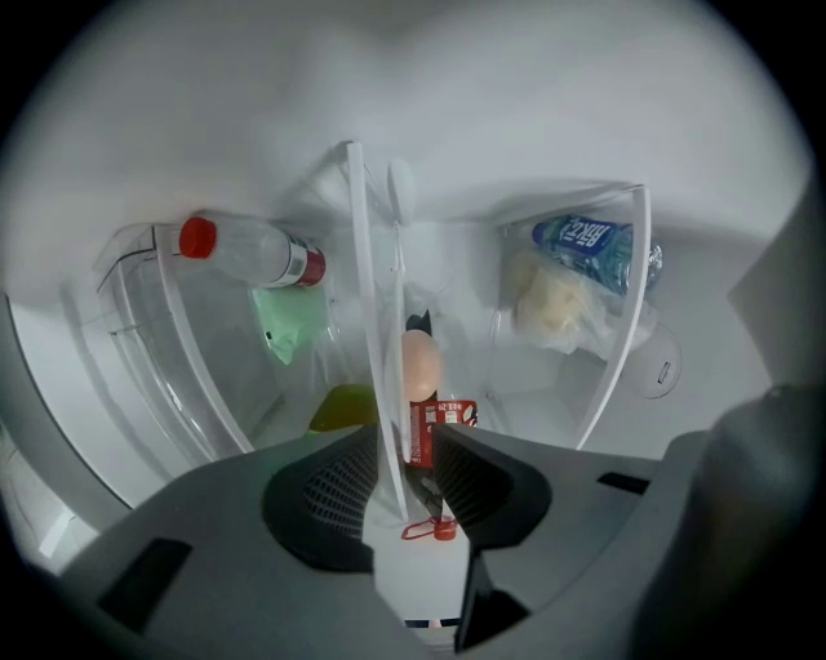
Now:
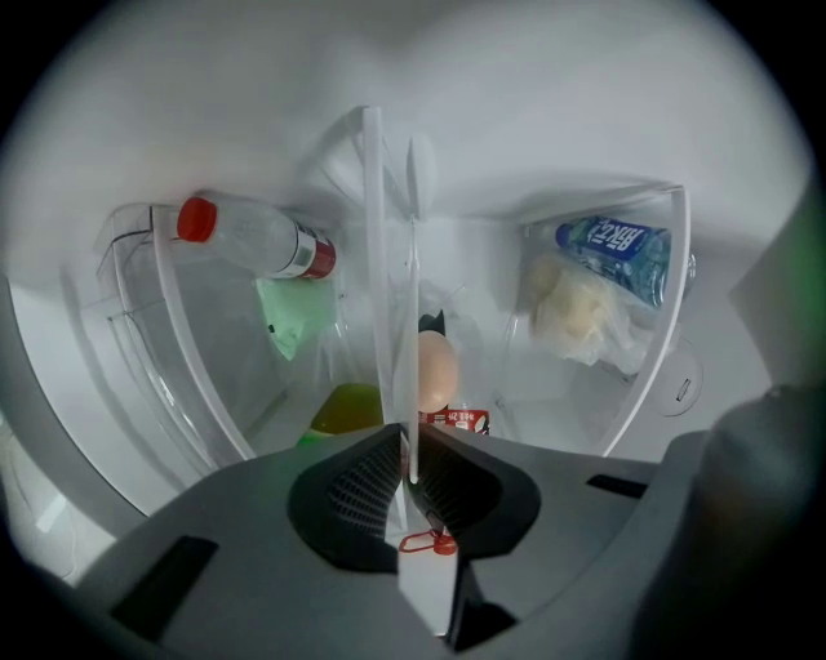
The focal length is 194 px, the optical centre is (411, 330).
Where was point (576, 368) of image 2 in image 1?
[559, 357]
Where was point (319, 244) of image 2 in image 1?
[309, 253]
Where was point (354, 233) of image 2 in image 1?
[341, 240]
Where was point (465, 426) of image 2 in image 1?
[454, 415]
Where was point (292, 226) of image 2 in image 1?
[284, 238]
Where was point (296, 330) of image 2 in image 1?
[291, 336]
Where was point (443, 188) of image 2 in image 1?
[422, 198]
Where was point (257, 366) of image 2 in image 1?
[254, 373]
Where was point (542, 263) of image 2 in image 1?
[521, 261]
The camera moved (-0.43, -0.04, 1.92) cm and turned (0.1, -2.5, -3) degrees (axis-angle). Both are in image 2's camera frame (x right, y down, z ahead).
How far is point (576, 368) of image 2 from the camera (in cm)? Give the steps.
Same point in image 1: (559, 357)
Lens distortion: too large to triangulate
Depth by eye ≈ 39.7 cm
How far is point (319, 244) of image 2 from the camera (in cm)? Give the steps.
Same point in image 1: (309, 253)
Lens distortion: too large to triangulate
Depth by eye ≈ 21.5 cm
